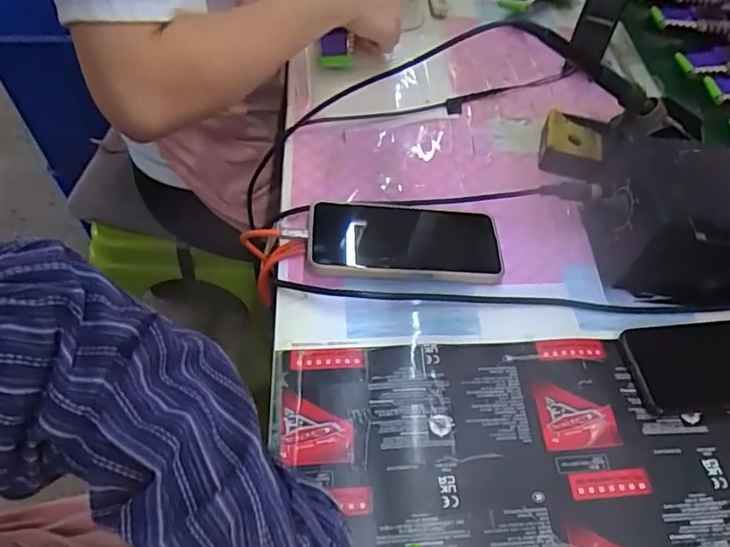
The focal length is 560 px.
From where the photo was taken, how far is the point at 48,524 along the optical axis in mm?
388

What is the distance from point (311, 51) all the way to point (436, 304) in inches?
12.35

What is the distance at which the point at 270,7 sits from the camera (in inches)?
19.75

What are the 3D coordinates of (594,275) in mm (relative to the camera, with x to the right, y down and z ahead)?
(202, 2, 476)

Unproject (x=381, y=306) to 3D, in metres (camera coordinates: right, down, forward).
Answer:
(0.015, 0.027, 0.450)

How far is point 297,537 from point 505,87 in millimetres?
545

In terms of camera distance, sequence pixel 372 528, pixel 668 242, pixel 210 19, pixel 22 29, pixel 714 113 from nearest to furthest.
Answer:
pixel 372 528
pixel 668 242
pixel 210 19
pixel 714 113
pixel 22 29

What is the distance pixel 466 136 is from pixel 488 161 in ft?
0.147

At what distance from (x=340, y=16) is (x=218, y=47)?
5.54 inches

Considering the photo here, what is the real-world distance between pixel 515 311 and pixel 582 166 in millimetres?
171

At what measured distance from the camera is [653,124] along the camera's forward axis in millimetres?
506

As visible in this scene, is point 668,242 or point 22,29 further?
point 22,29

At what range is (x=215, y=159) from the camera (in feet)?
2.316

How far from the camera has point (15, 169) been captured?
1605mm

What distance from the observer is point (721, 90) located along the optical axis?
24.72 inches

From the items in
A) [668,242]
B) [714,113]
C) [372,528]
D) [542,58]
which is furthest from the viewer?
[542,58]

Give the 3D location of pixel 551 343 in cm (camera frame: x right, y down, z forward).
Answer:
(15.0, 5.7, 43.5)

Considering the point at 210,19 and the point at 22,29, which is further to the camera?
the point at 22,29

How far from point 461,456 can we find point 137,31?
0.390 metres

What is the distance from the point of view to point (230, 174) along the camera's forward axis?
0.708 metres

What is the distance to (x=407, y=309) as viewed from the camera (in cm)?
44.8

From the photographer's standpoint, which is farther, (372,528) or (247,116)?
(247,116)

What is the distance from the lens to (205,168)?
0.710 metres
